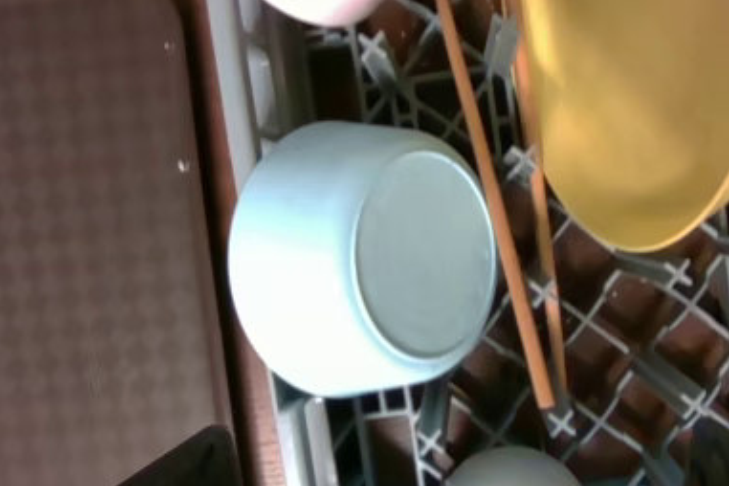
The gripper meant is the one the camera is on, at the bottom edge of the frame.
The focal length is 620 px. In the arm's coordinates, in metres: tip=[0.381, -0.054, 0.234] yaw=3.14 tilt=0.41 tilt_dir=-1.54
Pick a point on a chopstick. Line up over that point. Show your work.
Chopstick: pixel (517, 287)
Spot straight below the gripper: (457, 330)
Offset right in the image ≈ 0.024 m
Offset up in the image ≈ 0.016 m
Image right, in the arm's axes = (cos(yaw), sin(yaw)) = (cos(3.14), sin(3.14)) = (-1.000, 0.002)
Image up, in the arm's axes = (-sin(yaw), cos(yaw)) = (-0.002, -1.000)
Move = offset right × image right + offset up × image up = 0.024 × (-1.000, 0.002) + 0.016 × (-0.002, -1.000) = (-0.024, -0.016) m
Target = tip + move = (0.381, -0.054) + (-0.024, -0.016) = (0.357, -0.070) m
Distance to move = √((-0.024)² + (-0.016)²) = 0.029 m
Lined up before moving (within 0.02 m)? 0.029 ≥ 0.02, so no
